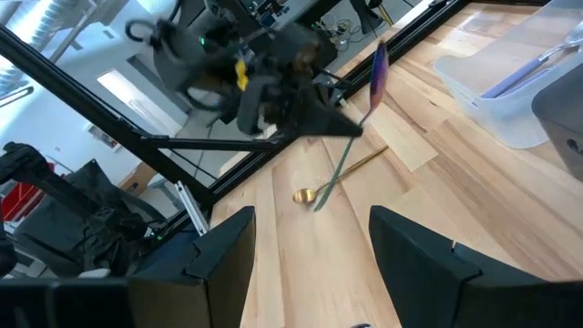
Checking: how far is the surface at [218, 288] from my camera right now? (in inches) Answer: 2.5 in.
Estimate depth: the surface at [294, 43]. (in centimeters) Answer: 32.1 cm.
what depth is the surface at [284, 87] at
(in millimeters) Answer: 296 mm.
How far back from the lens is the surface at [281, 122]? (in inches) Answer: 12.7 in.
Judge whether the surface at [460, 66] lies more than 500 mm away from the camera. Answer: No.
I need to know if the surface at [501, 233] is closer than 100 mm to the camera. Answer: No.
